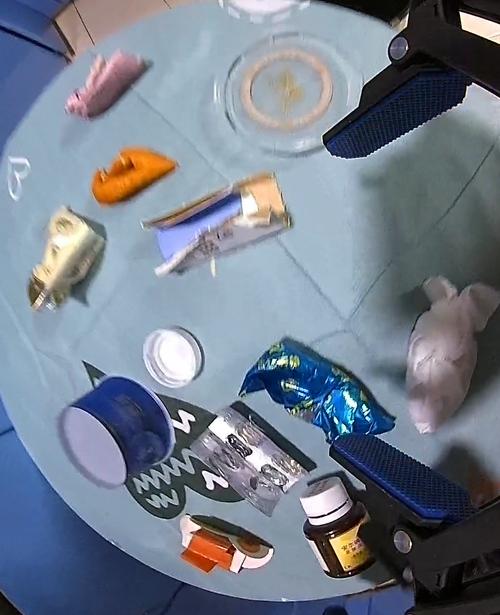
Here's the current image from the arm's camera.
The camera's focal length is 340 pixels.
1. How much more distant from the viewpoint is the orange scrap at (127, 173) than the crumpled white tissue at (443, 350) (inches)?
2.1 in.
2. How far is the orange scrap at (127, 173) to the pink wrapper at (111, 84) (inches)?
2.9 in.
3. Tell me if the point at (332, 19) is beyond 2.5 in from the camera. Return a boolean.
True
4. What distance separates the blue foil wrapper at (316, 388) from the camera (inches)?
7.2 in.
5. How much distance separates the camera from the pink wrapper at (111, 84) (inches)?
7.6 in.
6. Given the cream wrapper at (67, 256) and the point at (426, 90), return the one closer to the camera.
The point at (426, 90).
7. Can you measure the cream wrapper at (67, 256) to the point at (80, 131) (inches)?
4.4 in.
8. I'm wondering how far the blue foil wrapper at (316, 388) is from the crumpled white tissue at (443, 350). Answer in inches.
2.8 in.
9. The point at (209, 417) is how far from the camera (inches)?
9.2 in.
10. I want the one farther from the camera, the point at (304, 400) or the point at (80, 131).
The point at (80, 131).
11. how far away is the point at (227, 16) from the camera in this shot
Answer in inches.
6.9 in.
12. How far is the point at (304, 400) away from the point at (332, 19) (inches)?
9.4 in.
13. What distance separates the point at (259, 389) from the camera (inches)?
8.0 in.
